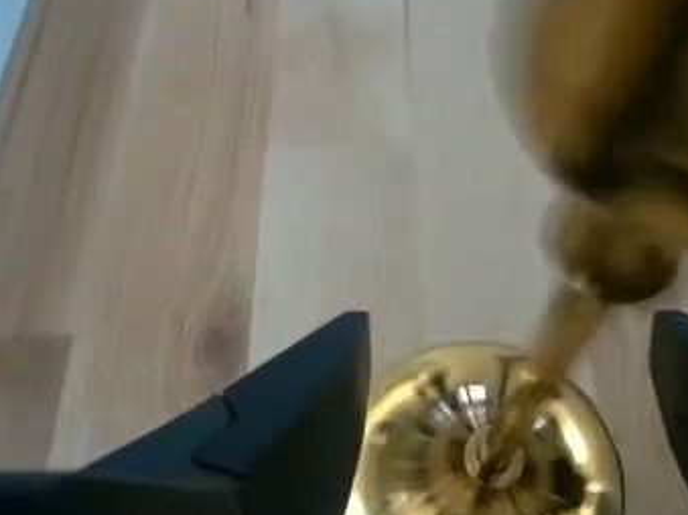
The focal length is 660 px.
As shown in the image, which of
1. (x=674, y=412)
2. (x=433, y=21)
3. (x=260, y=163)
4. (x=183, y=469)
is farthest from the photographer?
(x=433, y=21)

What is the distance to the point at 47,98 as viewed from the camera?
8.63 inches

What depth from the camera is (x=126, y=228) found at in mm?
194

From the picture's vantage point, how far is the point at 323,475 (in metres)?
0.08

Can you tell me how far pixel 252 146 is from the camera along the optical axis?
0.672 feet

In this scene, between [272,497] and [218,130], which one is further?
[218,130]

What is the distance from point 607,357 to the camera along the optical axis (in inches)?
6.42

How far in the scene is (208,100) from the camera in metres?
0.21

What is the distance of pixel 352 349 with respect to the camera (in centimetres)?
9.3

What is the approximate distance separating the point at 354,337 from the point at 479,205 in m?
0.10

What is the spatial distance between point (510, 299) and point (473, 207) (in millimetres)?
31

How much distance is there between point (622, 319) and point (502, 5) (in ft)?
0.41

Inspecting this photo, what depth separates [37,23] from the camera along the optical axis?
0.24 metres

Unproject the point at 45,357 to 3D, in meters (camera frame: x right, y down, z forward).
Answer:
(-0.072, 0.024, 0.177)

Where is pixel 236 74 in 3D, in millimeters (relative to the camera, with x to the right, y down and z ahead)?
(-34, -60, 220)

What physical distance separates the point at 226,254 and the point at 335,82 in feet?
0.23

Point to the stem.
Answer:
(563, 327)

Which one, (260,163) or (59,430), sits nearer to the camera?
(59,430)
